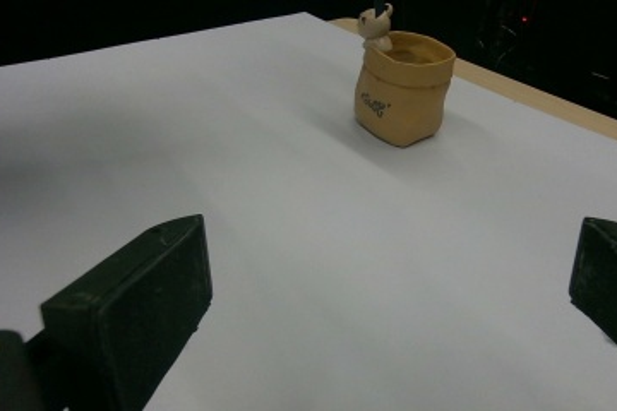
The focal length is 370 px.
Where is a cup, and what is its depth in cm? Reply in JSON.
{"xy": [403, 84], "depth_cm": 29.3}
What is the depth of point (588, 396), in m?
0.180
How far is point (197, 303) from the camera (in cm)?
8.4
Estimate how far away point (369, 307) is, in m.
0.212
